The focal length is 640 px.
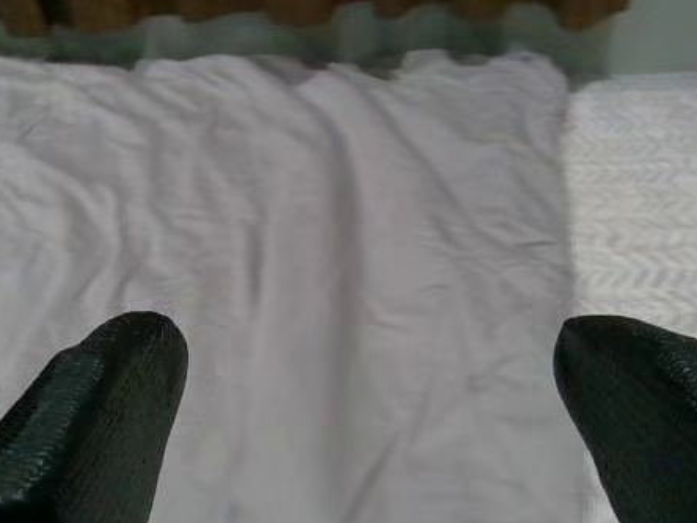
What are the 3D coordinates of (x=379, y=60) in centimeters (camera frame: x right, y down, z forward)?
(4.8, -32.3, 105.0)

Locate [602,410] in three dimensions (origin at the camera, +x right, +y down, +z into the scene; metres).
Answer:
(0.036, 0.021, 0.090)

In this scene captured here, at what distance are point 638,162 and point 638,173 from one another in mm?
29

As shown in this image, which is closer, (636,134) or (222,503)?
(222,503)

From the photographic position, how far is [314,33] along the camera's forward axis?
1.057 metres

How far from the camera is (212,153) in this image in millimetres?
834

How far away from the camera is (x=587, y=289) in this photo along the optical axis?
0.582 m

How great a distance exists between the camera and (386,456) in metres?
0.407

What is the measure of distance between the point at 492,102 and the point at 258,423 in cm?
59.9

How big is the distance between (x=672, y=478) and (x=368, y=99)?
2.891ft

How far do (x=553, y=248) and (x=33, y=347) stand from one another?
0.468 m

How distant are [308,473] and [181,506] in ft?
0.270

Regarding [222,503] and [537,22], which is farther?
[537,22]

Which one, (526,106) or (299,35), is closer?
(526,106)

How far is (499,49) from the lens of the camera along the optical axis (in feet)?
3.328

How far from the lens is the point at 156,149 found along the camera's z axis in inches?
33.54

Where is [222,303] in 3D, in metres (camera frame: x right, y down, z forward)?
(-0.113, 0.038, 0.565)

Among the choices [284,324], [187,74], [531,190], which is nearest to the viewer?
[284,324]

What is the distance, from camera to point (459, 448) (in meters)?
0.426

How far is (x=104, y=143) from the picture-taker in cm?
87.6

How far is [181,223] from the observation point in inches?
27.43

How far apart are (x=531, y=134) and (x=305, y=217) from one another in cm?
31.1

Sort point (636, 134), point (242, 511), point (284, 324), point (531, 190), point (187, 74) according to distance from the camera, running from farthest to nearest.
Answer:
1. point (187, 74)
2. point (636, 134)
3. point (531, 190)
4. point (284, 324)
5. point (242, 511)
